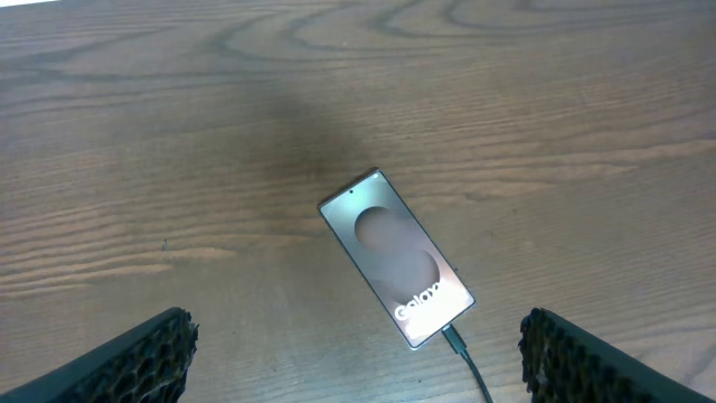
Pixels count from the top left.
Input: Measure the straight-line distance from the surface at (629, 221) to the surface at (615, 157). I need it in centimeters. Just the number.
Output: 7.5
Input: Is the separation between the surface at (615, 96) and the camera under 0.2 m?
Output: No
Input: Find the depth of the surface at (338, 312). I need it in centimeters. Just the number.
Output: 34.1
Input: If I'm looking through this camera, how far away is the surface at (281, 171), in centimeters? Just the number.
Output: 38.2
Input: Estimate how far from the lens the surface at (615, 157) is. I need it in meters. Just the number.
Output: 0.410
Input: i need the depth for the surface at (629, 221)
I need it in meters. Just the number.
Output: 0.387
